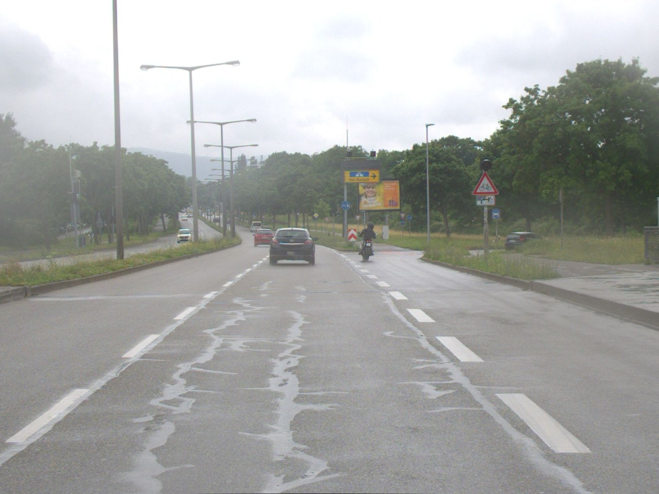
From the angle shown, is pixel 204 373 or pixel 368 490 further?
pixel 204 373

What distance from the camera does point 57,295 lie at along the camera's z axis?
2697 centimetres

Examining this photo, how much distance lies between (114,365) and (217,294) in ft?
43.6

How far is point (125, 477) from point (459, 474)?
6.49ft

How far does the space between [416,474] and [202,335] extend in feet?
32.7

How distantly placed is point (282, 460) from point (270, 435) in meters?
1.04

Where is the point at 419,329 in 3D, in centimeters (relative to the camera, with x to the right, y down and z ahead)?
(124, 114, 1959)

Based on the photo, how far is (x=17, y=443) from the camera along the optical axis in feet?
31.2

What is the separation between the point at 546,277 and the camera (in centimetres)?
3341

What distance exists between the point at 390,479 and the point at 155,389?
4.59 m

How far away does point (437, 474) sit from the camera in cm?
841

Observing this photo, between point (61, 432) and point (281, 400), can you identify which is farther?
point (281, 400)

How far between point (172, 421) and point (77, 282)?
70.0ft

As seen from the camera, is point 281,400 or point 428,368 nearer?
point 281,400

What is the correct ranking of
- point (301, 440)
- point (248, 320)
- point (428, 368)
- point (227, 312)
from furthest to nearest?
point (227, 312) > point (248, 320) > point (428, 368) > point (301, 440)

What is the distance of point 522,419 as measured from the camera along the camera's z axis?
10829 millimetres

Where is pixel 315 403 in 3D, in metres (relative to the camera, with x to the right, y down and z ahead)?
(-0.12, 1.30, 11.80)

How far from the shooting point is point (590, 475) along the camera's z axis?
28.3 ft

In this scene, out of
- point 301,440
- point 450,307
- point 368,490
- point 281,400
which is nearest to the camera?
point 368,490

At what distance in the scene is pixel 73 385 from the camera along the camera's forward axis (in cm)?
1259

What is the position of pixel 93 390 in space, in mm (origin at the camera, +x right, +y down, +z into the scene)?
(-2080, 1251, 12396)

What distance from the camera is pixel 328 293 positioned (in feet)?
92.2

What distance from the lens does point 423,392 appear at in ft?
41.7
